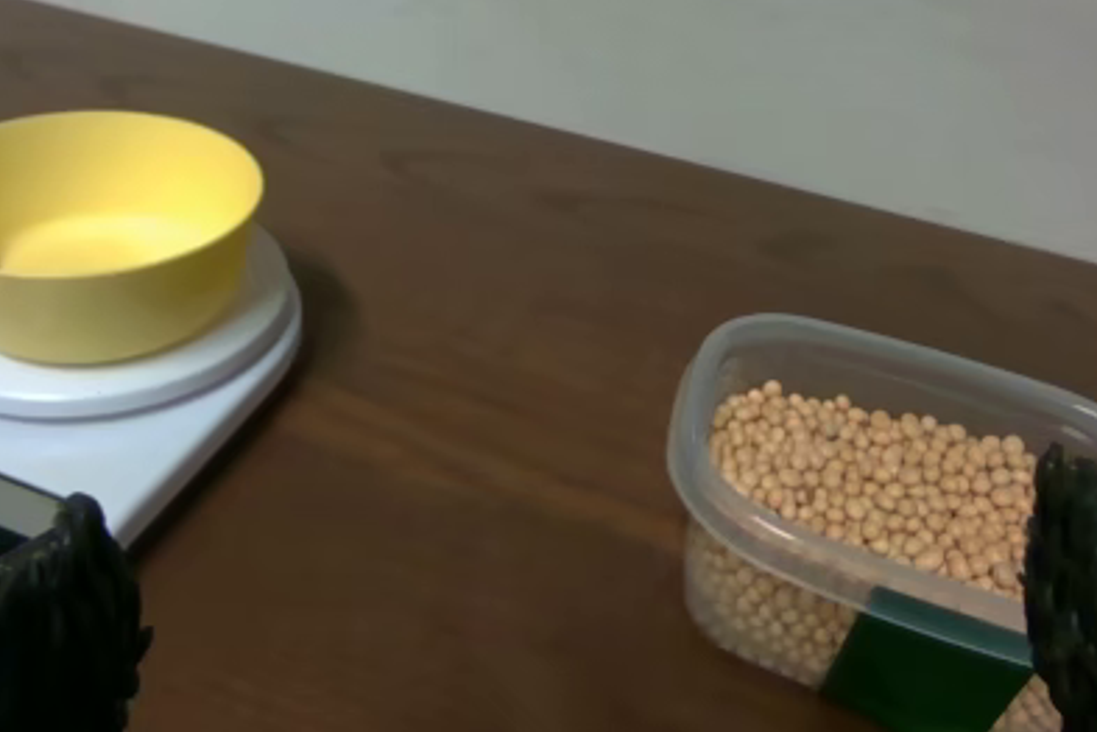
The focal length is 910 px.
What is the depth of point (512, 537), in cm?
32.0
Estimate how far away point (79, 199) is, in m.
0.364
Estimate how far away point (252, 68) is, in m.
0.651
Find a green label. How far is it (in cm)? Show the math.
Location: (928, 666)
Edges: (853, 629), (1004, 708)
Size in the image = sqrt((1004 - 853)^2 + (708 - 629)^2) = 170 px
True size: about 4.6 cm
Distance from the camera = focal length * true size / size in the image = 910 * 4.6 / 170 = 24.6 cm
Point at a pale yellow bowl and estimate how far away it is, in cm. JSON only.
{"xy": [71, 216], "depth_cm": 36.2}
